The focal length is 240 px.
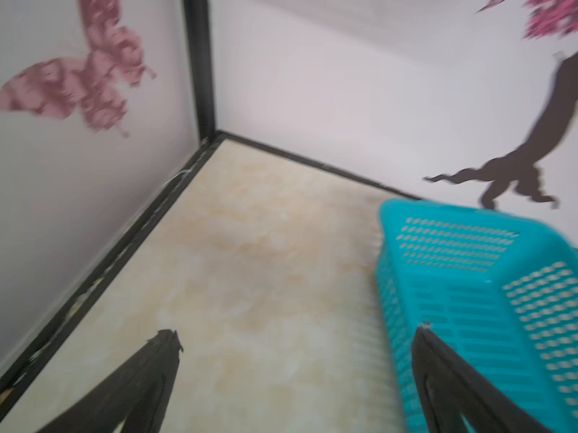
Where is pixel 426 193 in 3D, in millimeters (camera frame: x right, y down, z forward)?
(288, -46, 502)

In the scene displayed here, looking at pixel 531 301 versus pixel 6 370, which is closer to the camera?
pixel 6 370

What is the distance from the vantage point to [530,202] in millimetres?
466

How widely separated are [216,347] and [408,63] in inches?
17.78

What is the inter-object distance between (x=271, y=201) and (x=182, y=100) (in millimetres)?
232

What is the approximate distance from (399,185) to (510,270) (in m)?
0.223

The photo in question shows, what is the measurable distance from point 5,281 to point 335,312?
0.351 metres

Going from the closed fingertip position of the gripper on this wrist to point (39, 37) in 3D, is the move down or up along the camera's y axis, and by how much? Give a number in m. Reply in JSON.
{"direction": "up", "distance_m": 0.194}

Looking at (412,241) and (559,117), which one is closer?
(412,241)

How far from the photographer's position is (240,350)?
0.270m

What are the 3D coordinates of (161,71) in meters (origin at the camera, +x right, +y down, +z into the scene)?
(-0.190, -0.203, 0.356)

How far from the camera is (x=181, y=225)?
1.153ft

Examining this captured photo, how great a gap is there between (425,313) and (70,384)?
0.399 meters

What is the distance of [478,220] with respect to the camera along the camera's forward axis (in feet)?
1.033

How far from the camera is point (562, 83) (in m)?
0.339

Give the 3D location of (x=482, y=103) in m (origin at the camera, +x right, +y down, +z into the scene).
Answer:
(0.313, -0.170, 0.379)

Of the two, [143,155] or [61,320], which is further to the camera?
[143,155]

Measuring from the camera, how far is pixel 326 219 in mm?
404

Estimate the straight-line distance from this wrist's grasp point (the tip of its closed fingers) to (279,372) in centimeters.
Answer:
19.9

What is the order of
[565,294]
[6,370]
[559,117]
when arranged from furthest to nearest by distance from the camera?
[559,117], [565,294], [6,370]

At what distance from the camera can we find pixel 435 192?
0.496 meters

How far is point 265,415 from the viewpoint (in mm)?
241

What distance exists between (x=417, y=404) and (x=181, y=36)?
53.6 centimetres

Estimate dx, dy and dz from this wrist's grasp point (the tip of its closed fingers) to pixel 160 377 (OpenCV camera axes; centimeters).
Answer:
(-4.5, 0.5, -0.9)

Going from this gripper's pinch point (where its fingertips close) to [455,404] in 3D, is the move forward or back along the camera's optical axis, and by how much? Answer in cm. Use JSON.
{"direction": "back", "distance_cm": 2.3}

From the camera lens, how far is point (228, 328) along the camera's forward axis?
281 mm

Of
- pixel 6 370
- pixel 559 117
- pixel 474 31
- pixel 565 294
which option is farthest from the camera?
pixel 559 117
